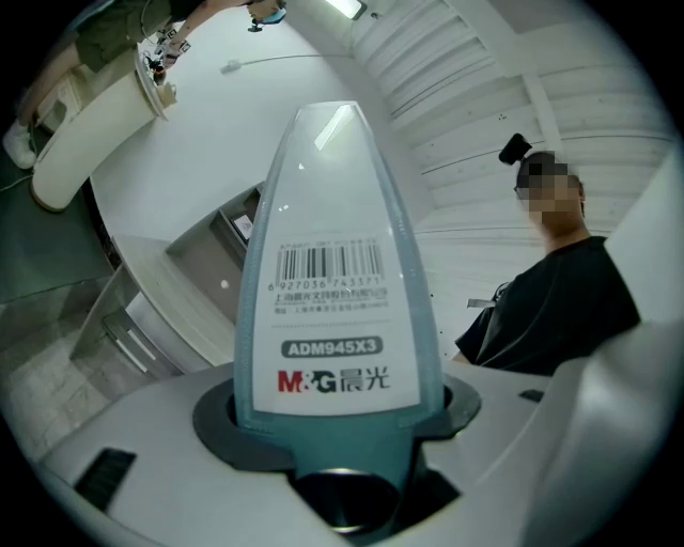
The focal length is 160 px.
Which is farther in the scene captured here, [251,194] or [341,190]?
[251,194]

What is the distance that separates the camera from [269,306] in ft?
0.219

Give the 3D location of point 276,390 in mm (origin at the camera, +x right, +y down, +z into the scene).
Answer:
(-26, 47, 54)

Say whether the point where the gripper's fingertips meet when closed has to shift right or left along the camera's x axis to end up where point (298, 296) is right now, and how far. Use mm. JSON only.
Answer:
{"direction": "left", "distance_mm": 27}

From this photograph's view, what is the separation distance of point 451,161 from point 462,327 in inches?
112.08

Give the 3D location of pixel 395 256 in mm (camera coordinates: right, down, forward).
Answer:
(25, -8, 73)

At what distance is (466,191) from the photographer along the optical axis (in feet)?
4.343

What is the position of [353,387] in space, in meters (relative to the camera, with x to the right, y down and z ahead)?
(0.004, 0.042, 0.053)

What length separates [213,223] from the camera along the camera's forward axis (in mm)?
764

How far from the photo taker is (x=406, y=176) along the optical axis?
4.773 feet

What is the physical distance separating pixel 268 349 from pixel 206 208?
3.371 feet

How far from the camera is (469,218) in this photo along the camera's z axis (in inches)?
58.00

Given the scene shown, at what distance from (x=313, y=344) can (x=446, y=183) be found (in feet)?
6.751

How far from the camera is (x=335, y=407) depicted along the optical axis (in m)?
0.051

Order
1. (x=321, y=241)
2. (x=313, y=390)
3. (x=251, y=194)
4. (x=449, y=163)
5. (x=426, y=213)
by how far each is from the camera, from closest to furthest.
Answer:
(x=313, y=390) → (x=321, y=241) → (x=251, y=194) → (x=449, y=163) → (x=426, y=213)

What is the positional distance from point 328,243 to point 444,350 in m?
5.055

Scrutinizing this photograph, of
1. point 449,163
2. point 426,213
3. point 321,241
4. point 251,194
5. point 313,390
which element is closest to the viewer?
point 313,390

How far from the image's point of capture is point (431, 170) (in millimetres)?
1469

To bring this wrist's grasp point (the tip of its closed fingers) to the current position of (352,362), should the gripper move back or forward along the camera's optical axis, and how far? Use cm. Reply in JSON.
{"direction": "back", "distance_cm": 5.3}

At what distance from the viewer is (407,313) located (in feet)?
0.208

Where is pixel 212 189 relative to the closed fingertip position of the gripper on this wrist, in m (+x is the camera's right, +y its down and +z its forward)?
(-0.752, -0.538, 0.602)

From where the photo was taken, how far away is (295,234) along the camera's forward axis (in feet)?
0.258

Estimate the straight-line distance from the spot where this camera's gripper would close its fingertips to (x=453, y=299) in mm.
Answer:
3003

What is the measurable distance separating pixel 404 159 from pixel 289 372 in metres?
1.969

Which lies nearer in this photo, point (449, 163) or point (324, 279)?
point (324, 279)

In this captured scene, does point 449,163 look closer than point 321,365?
No

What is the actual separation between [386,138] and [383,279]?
186.4 centimetres
